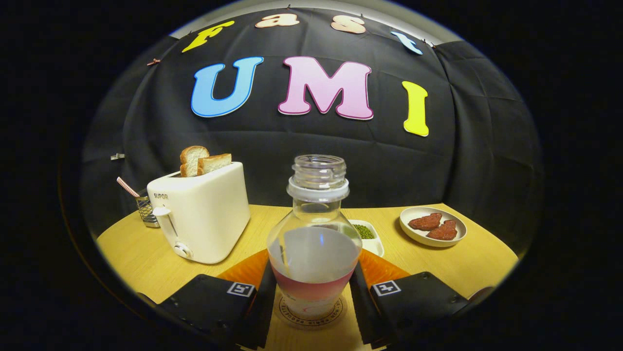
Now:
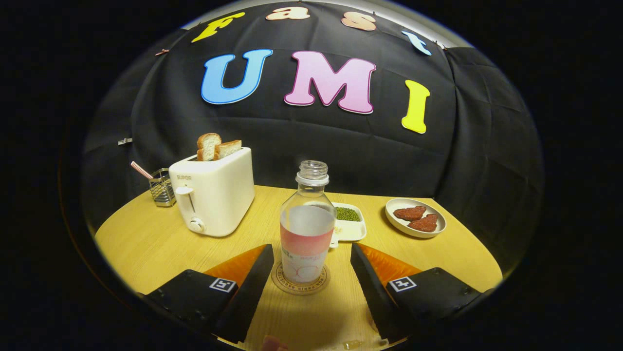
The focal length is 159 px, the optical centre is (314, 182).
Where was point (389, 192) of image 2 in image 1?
[398, 202]
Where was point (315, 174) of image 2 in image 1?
[323, 178]
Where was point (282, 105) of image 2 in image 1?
[276, 115]
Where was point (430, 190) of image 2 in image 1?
[439, 195]
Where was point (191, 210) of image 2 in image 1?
[173, 233]
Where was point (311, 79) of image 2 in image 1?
[306, 85]
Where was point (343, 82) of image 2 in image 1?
[339, 87]
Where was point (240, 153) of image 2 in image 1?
[229, 168]
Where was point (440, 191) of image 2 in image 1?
[449, 195]
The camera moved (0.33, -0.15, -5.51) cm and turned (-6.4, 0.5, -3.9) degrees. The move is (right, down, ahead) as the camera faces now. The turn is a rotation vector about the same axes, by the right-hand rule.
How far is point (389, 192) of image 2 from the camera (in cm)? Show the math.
Same point in image 1: (398, 202)
Lens distortion: too large to triangulate
Estimated depth ≈ 72.2 cm
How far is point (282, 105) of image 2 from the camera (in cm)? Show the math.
Same point in image 1: (276, 115)
Lens distortion: too large to triangulate
Estimated depth ≈ 50.3 cm
